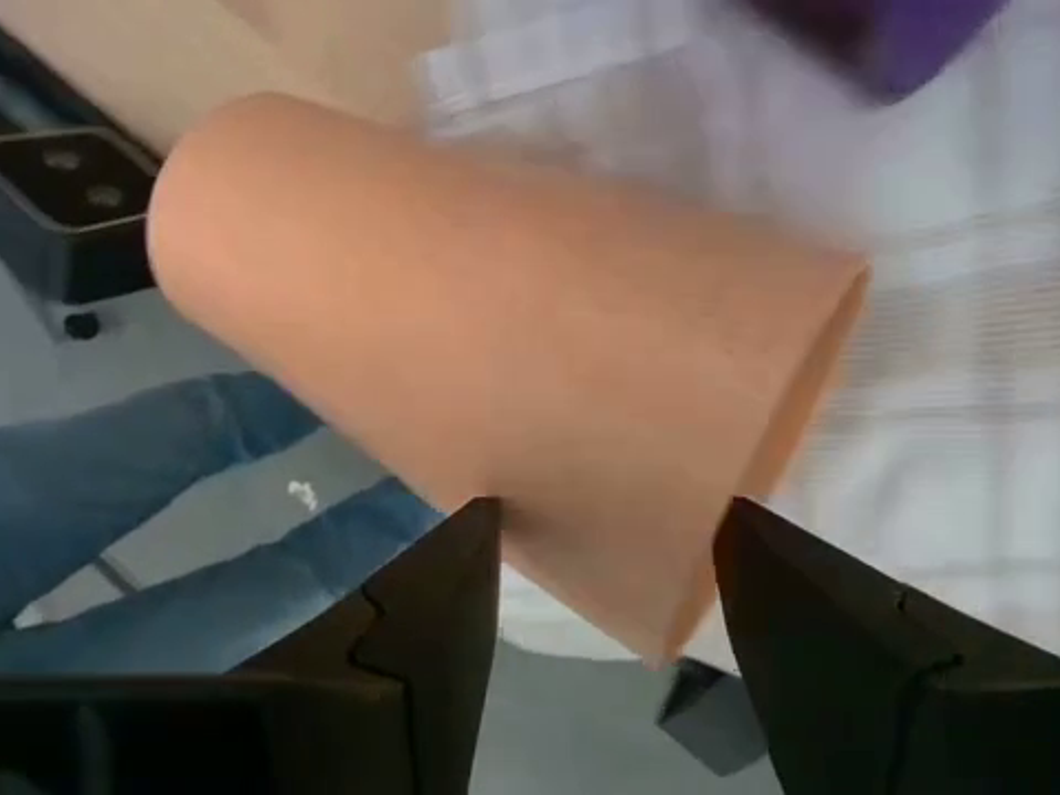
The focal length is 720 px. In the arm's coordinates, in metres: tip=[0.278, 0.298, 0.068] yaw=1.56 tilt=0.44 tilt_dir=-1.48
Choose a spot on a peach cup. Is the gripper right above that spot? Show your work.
Peach cup: at (491, 387)
Where the gripper would land: (619, 524)
Error right in the picture ≈ -0.022 m
Error up in the picture ≈ 0.019 m
Picture right, in the arm's axes = (cos(yaw), sin(yaw)) = (cos(1.56), sin(1.56)) = (0.011, 1.000)
Picture up, in the arm's axes = (-sin(yaw), cos(yaw)) = (-1.000, 0.011)
Move = error right * picture right + error up * picture up = -0.022 * (0.011, 1.000) + 0.019 * (-1.000, 0.011) = (-0.019, -0.022) m
New position = tip + move = (0.278, 0.298) + (-0.019, -0.022) = (0.259, 0.276) m
Length of the move = sqrt((-0.019)^2 + (-0.022)^2) = 0.029 m
Lined up (within 0.02 m)? 0.029 >= 0.02, so no
